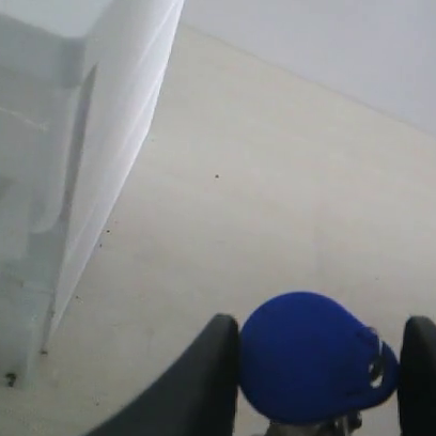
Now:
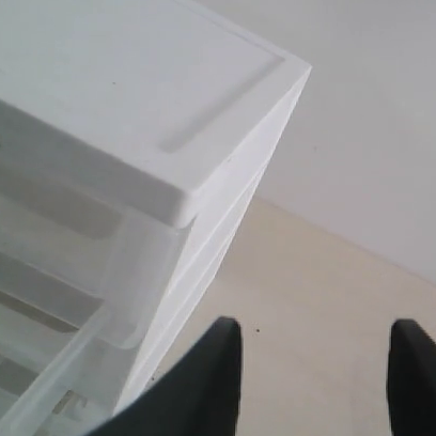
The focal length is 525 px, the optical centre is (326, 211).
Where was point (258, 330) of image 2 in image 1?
[217, 176]
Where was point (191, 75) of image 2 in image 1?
out of view
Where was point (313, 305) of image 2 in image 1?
[273, 148]
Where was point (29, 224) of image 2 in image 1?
out of view
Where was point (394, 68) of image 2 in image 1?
out of view
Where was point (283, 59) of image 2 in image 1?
out of view
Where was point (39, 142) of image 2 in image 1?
out of view
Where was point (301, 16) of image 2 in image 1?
out of view
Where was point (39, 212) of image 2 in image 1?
out of view
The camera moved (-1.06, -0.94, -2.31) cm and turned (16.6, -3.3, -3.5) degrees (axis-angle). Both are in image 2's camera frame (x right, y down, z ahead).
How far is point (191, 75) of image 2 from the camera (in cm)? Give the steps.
Same point in image 1: out of view, so can't triangulate
Estimated depth ≈ 30.2 cm
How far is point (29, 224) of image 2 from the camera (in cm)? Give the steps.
Same point in image 1: out of view, so can't triangulate
Estimated depth ≈ 23.9 cm
